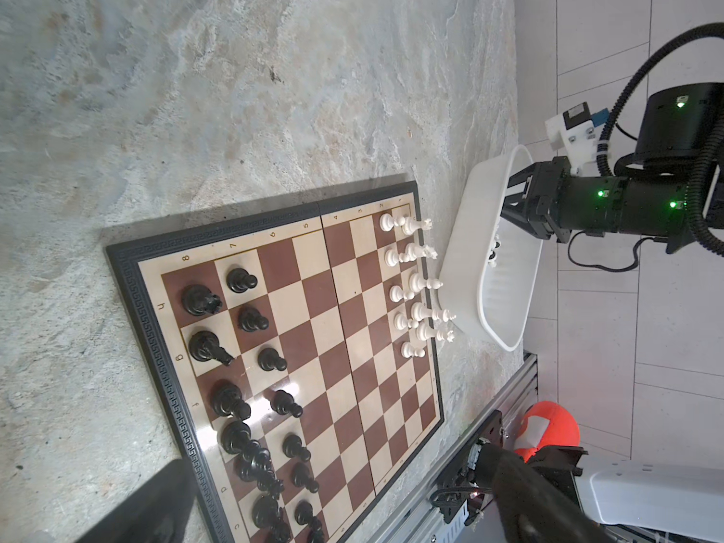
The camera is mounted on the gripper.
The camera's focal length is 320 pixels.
Estimate the camera's range to the point at [515, 211].
[A] 43 centimeters
[B] 98 centimeters
[C] 28 centimeters
[D] 65 centimeters
[A] 43 centimeters
I need to know which of the point at [84, 516] and the point at [275, 485] is farther from the camera.
[A] the point at [275, 485]
[B] the point at [84, 516]
[A] the point at [275, 485]
Less than 10 centimeters between the lens and the point at [283, 117]?
[A] No
[B] Yes
[A] No
Determine whether the point at [500, 259] or the point at [79, 405] is closer to the camera.
[A] the point at [500, 259]
[B] the point at [79, 405]
[B] the point at [79, 405]
Depth estimate for the point at [57, 455], please.
[A] 16 centimeters
[B] 9 centimeters
[C] 5 centimeters
[D] 27 centimeters
[A] 16 centimeters
The point at [500, 259] and the point at [283, 117]: distance?
[A] 125 centimeters
[B] 72 centimeters
[C] 42 centimeters
[D] 24 centimeters
[C] 42 centimeters
What's the distance between the point at [84, 516] and the point at [515, 211]?
[A] 48 centimeters
[B] 95 centimeters
[A] 48 centimeters
